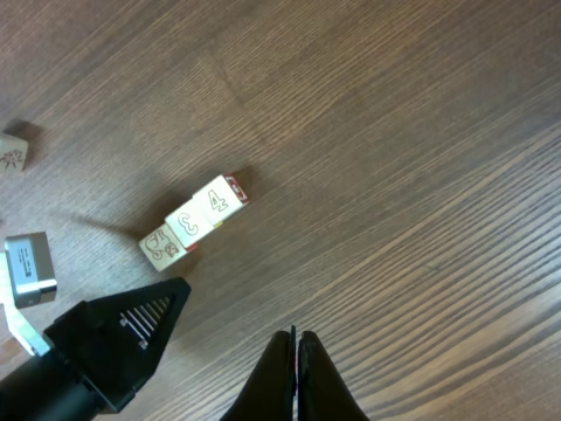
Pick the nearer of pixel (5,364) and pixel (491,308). Pixel (491,308)
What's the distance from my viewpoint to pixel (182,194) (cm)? 33.4 centimetres
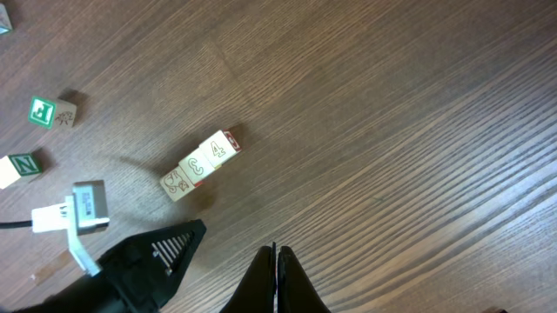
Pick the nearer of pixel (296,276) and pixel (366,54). Pixel (296,276)
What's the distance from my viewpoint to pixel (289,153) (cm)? 32.1 centimetres
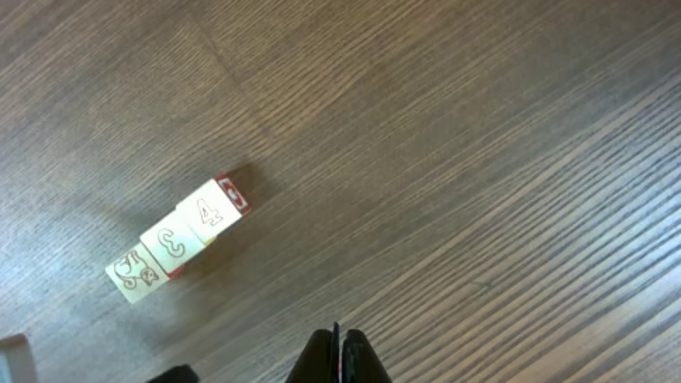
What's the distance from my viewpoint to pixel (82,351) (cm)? 32.0 centimetres
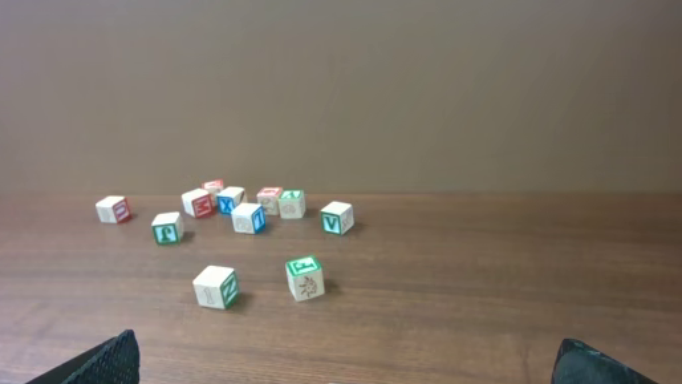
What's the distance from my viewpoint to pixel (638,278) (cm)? 40.3 centimetres
